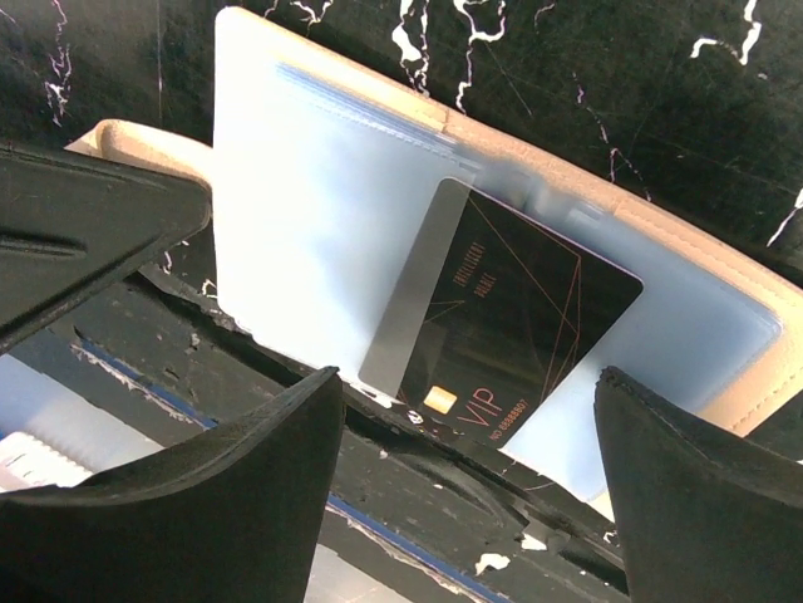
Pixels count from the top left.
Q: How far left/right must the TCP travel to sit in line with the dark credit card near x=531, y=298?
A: Right: 1.7 centimetres.
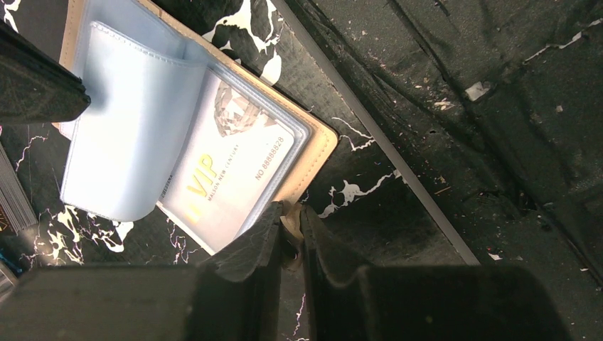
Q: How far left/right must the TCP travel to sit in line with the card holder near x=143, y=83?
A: Left: 5.9 centimetres.
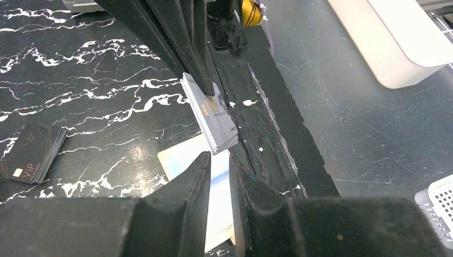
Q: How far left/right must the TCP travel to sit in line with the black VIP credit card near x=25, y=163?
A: Left: 28.0 centimetres.
